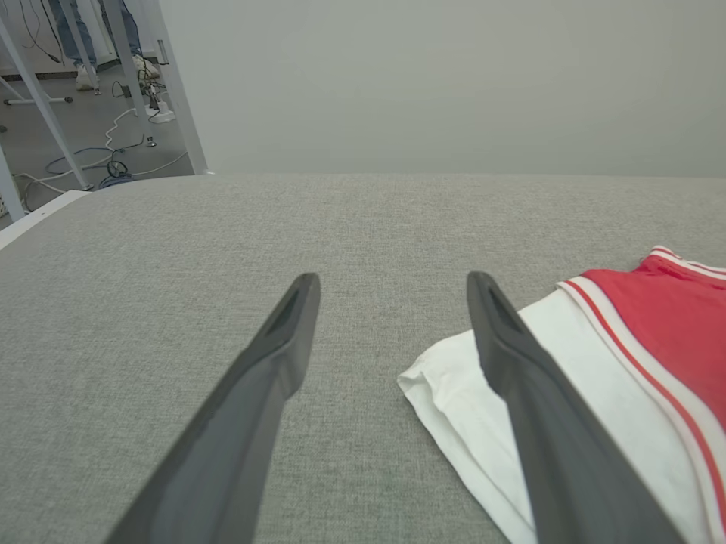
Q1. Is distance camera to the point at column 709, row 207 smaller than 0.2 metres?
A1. nope

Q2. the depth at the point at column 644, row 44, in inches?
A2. 19.0 inches

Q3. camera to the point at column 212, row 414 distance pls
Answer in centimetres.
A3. 6.4 centimetres

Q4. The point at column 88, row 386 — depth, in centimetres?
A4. 19.7 centimetres

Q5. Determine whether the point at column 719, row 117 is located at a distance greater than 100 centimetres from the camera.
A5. nope

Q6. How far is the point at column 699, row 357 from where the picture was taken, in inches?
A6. 6.8 inches

